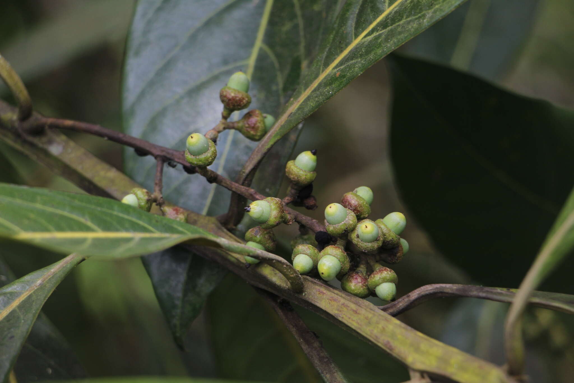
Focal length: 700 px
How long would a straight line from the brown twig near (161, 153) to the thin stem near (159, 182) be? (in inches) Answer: 0.4 inches
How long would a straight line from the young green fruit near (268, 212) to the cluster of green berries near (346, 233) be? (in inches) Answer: 0.9 inches
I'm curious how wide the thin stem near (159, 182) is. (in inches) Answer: 0.1 inches
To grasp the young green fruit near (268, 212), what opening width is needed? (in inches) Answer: 0.3 inches
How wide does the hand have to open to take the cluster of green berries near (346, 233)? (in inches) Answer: 1.1 inches
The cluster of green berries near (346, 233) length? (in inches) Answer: 1.8 inches
